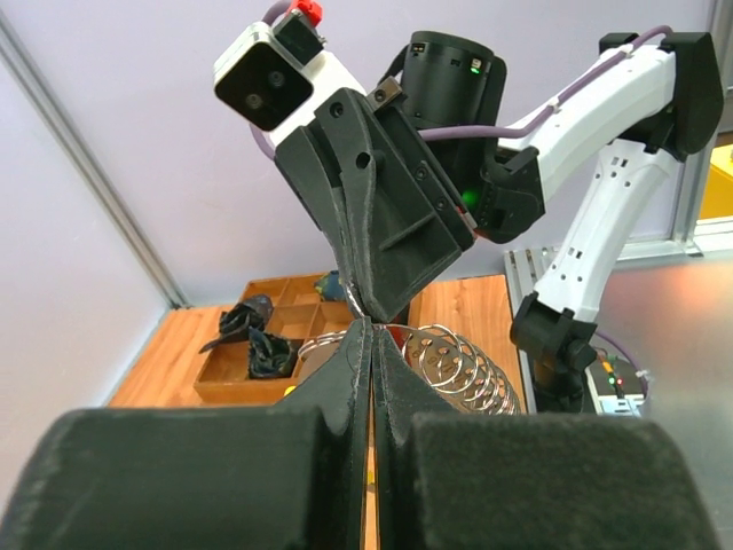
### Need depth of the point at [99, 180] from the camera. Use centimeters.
Maybe 84.0 centimeters.

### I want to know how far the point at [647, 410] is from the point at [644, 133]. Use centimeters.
Close to 33.3 centimeters.

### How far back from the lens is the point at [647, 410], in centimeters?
It's about 54.6 centimeters away.

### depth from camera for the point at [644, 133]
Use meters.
The depth is 0.437 meters.

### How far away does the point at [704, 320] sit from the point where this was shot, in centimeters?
I'd estimate 62.9 centimeters.

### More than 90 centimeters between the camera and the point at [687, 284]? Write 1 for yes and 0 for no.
0

